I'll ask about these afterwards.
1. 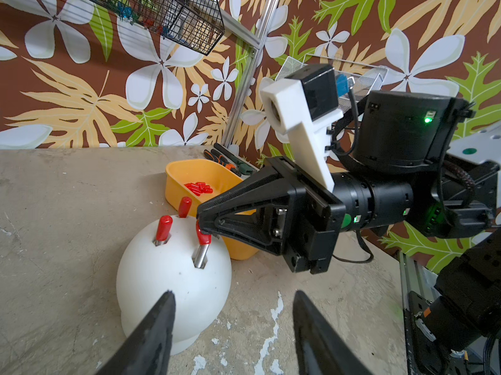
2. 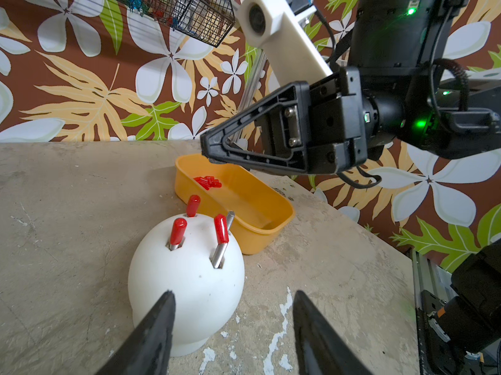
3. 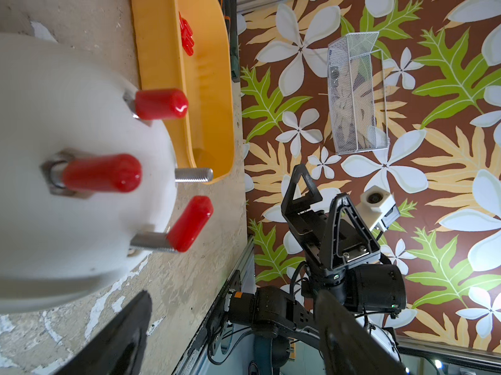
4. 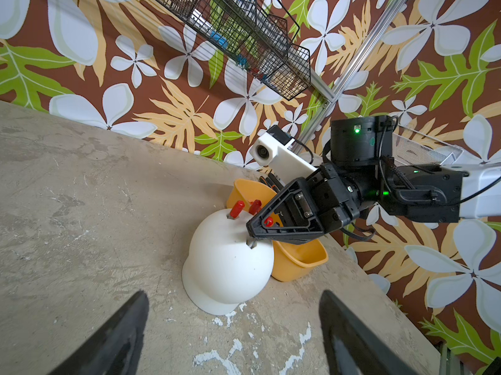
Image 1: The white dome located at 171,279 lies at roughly 171 mm from the camera.
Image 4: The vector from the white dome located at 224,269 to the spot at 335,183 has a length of 152 mm.
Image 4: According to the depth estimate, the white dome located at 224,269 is 242 mm from the camera.
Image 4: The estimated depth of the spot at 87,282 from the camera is 220 mm.
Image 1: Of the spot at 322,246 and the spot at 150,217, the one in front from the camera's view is the spot at 322,246.
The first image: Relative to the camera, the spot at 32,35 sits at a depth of 347 mm.
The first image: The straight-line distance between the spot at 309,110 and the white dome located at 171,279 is 164 mm.
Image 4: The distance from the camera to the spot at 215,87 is 606 mm.
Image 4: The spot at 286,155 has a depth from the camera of 273 mm.
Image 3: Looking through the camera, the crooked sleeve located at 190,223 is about 90 mm away.
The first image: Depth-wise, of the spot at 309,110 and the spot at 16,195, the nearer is the spot at 309,110.
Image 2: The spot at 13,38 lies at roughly 327 mm from the camera.
